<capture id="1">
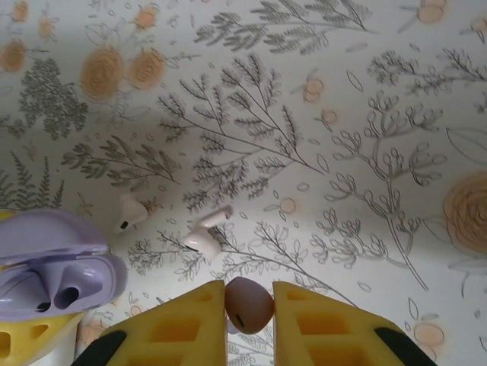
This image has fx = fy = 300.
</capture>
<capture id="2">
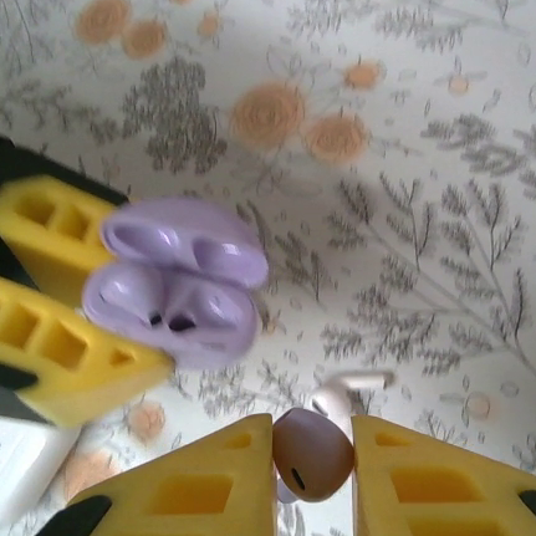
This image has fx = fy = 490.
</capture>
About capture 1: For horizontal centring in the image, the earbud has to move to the right.
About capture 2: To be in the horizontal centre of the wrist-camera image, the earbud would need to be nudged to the right.
